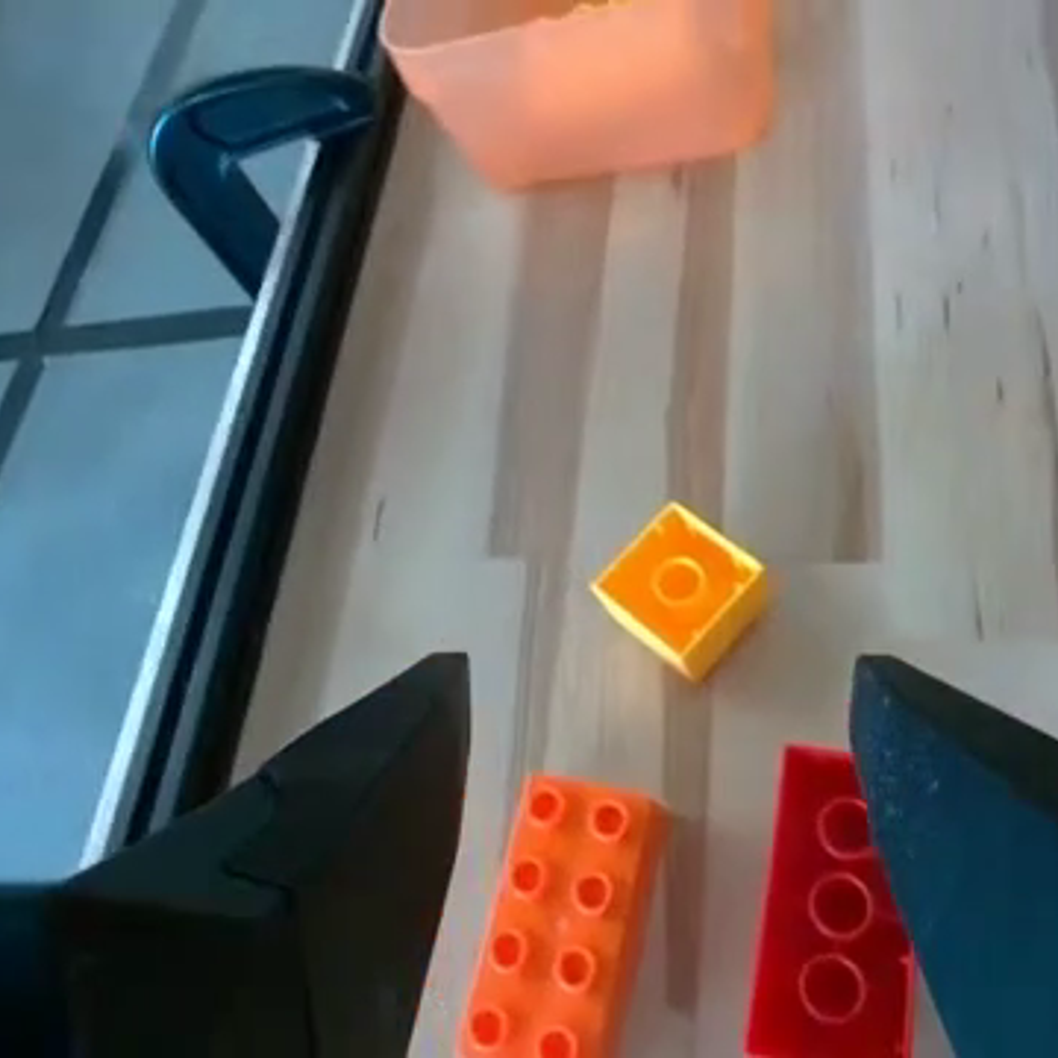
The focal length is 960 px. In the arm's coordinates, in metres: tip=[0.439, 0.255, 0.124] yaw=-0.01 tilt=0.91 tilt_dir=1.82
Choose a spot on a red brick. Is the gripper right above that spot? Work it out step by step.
Red brick: at (830, 918)
Spot straight below the gripper: (805, 875)
Offset right in the image ≈ 0.003 m
Offset up in the image ≈ -0.008 m
Image right, in the arm's axes = (cos(yaw), sin(yaw)) = (cos(-0.01), sin(-0.01)) = (1.000, -0.010)
Image up, in the arm's axes = (-sin(yaw), cos(yaw)) = (0.010, 1.000)
Move = offset right × image right + offset up × image up = 0.003 × (1.000, -0.010) + (-0.008) × (0.010, 1.000) = (0.003, -0.008) m
Goal = tip + move = (0.439, 0.255) + (0.003, -0.008) = (0.442, 0.247) m
Distance to move = √(0.003² + (-0.008)²) = 0.009 m
Lined up (within 0.02 m)? 0.009 < 0.02, so yes
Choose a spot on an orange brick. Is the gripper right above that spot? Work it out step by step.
Orange brick: at (562, 918)
Spot straight below the gripper: (805, 875)
Offset right in the image ≈ -0.055 m
Offset up in the image ≈ -0.006 m
Image right, in the arm's axes = (cos(yaw), sin(yaw)) = (cos(-0.01), sin(-0.01)) = (1.000, -0.010)
Image up, in the arm's axes = (-sin(yaw), cos(yaw)) = (0.010, 1.000)
Move = offset right × image right + offset up × image up = -0.055 × (1.000, -0.010) + (-0.006) × (0.010, 1.000) = (-0.055, -0.005) m
Goal = tip + move = (0.439, 0.255) + (-0.055, -0.005) = (0.384, 0.250) m
Distance to move = √((-0.055)² + (-0.005)²) = 0.055 m
Lined up (within 0.02 m)? 0.055 ≥ 0.02, so no
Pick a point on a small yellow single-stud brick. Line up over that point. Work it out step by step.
Small yellow single-stud brick: at (677, 583)
Spot straight below the gripper: (805, 875)
Offset right in the image ≈ -0.025 m
Offset up in the image ≈ 0.073 m
Image right, in the arm's axes = (cos(yaw), sin(yaw)) = (cos(-0.01), sin(-0.01)) = (1.000, -0.010)
Image up, in the arm's axes = (-sin(yaw), cos(yaw)) = (0.010, 1.000)
Move = offset right × image right + offset up × image up = -0.025 × (1.000, -0.010) + 0.073 × (0.010, 1.000) = (-0.024, 0.073) m
Goal = tip + move = (0.439, 0.255) + (-0.024, 0.073) = (0.415, 0.328) m
Distance to move = √((-0.024)² + 0.073²) = 0.077 m
Lined up before the move (within 0.02 m)? 0.077 ≥ 0.02, so no
